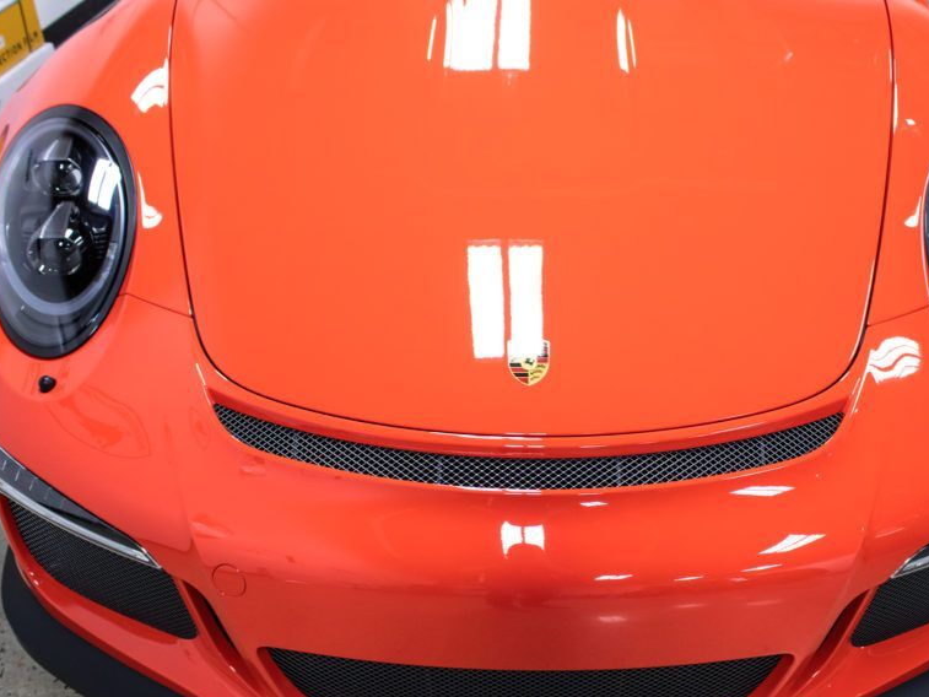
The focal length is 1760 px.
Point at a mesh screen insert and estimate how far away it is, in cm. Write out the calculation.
Location: (531, 465)
Endpoints: (220, 420), (819, 446)
Size in the image = sqrt((819 - 220)^2 + (446 - 420)^2) = 600 px
Actual size: about 93.3 cm
Depth = focal length * actual size / size in the image = 1760 * 93.3 / 600 = 273.7 cm
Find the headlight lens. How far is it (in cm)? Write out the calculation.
Location: (59, 231)
Endpoints: (44, 357), (74, 108)
Size in the image = sqrt((74 - 44)^2 + (357 - 108)^2) = 251 px
Actual size: about 43.7 cm
Depth = focal length * actual size / size in the image = 1760 * 43.7 / 251 = 306.4 cm
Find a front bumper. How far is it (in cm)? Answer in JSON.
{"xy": [519, 552], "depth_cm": 266.6}
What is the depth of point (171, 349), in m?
2.873
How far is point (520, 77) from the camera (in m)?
3.260
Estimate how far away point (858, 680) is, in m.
2.960
